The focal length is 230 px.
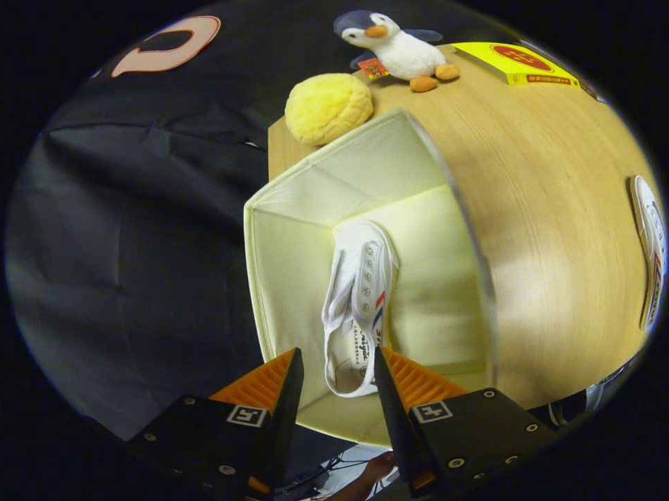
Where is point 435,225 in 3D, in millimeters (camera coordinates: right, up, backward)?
(124, 36, -262)

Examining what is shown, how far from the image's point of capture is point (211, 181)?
2.477 ft

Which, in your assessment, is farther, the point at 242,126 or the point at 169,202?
the point at 242,126

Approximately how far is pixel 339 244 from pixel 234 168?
0.721 meters

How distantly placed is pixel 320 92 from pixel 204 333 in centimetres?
77.2

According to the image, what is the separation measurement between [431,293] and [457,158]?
0.214 metres

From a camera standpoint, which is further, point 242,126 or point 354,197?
point 242,126

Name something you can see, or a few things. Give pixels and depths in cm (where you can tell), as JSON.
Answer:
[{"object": "wooden table", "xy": [550, 209]}, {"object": "toy penguin", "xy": [400, 49]}, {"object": "open storage box", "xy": [285, 278], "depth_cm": 23.5}, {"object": "yellow plush ball", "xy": [328, 108], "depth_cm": 28.5}, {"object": "yellow book", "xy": [522, 62]}, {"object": "white shoe", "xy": [358, 306]}]

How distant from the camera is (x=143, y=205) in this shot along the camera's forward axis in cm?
53.5

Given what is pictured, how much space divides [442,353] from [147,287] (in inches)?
29.30

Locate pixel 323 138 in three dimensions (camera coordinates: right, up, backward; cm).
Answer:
(-1.8, 21.3, -33.5)

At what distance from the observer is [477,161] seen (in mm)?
243

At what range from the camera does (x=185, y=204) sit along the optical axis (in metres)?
0.660

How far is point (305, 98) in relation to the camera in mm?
281

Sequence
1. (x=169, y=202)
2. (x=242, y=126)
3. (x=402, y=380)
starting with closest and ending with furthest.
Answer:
(x=402, y=380) → (x=169, y=202) → (x=242, y=126)

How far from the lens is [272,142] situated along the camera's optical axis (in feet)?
1.816

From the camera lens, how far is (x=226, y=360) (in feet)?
2.007

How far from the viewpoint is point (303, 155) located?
455 mm
